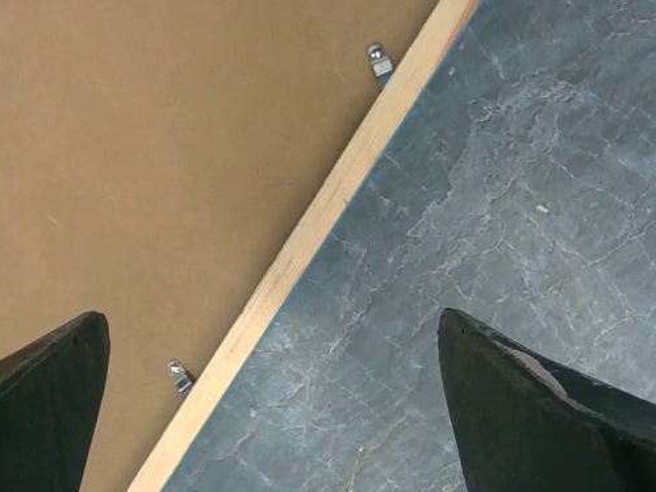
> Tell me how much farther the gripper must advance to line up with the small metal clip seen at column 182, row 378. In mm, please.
56 mm
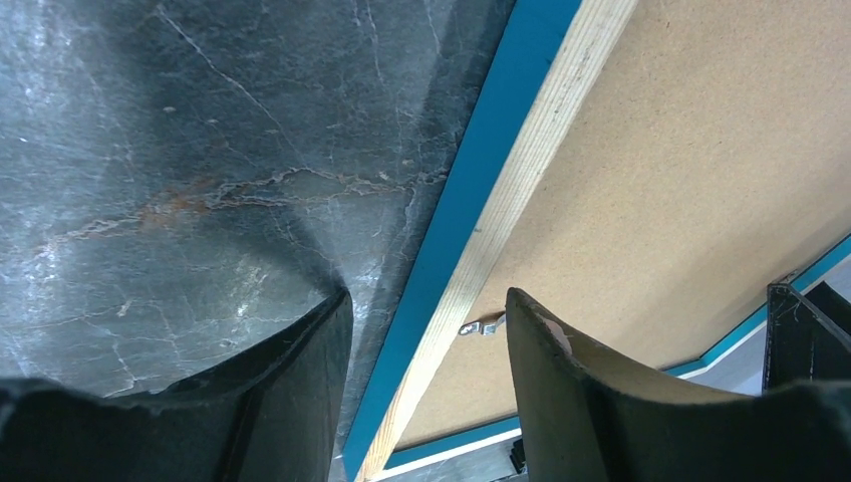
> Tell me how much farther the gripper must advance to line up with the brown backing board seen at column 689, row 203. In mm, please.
50 mm
